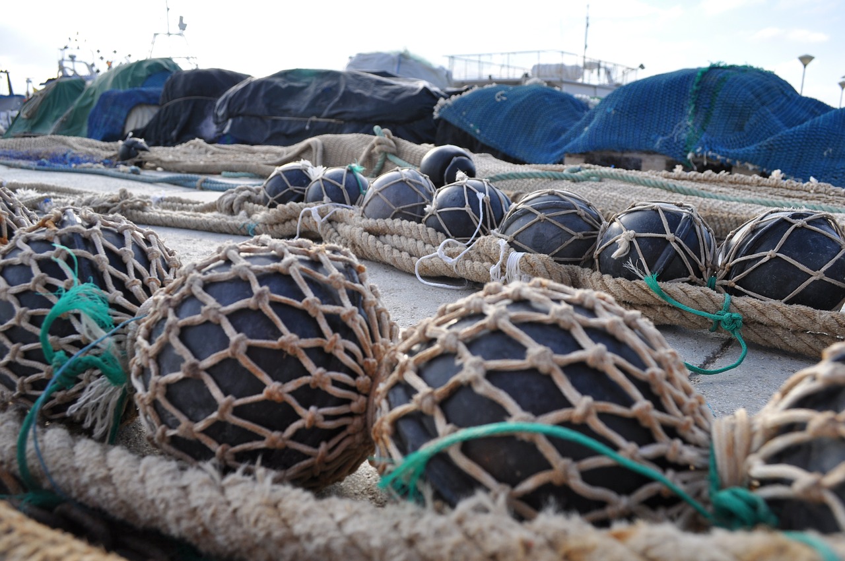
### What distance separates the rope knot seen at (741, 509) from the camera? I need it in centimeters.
56.4 centimetres.

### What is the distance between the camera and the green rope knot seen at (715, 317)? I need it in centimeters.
112.0 centimetres.

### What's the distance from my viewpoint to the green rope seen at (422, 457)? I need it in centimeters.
60.8 centimetres.

